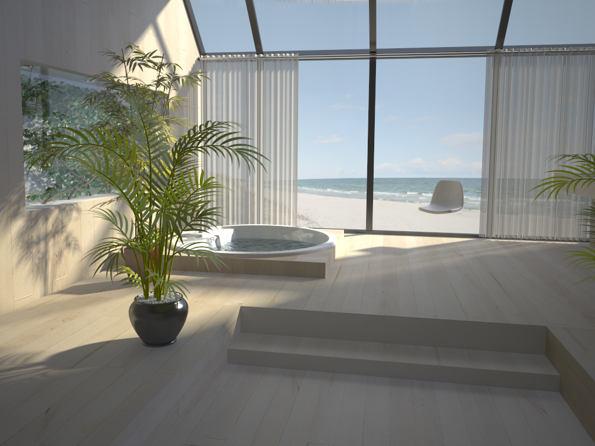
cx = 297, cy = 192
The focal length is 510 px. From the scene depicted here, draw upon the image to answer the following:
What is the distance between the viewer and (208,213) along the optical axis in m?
2.80

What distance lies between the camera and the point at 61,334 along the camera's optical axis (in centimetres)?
277

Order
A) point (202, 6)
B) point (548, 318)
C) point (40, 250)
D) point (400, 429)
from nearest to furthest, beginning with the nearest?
point (400, 429) → point (548, 318) → point (40, 250) → point (202, 6)

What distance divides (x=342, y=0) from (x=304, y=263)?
44.3ft

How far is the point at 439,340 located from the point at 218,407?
137 cm

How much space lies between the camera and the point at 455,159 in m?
15.6

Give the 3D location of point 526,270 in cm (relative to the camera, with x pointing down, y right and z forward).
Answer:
(66, 193, 432)

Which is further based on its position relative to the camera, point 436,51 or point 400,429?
point 436,51

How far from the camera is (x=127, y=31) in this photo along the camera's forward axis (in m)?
4.51

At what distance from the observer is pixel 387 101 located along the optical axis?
15953 millimetres

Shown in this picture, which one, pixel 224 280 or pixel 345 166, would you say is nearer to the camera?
pixel 224 280

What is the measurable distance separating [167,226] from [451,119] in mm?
14169

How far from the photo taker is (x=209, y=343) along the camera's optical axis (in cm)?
273

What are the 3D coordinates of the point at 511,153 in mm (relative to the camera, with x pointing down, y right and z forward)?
(-431, 2356, 5659)

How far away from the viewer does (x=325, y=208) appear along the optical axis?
16374mm

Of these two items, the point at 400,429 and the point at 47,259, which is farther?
the point at 47,259

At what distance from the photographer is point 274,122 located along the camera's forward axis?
6115 mm

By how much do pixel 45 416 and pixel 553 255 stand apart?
4584mm

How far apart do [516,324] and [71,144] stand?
3.28 metres

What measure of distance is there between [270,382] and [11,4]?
8.93 feet

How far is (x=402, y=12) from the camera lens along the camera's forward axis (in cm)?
1566

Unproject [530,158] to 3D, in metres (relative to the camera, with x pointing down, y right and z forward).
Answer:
(-0.36, 2.54, 5.61)

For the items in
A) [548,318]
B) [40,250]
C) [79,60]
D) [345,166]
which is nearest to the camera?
[548,318]
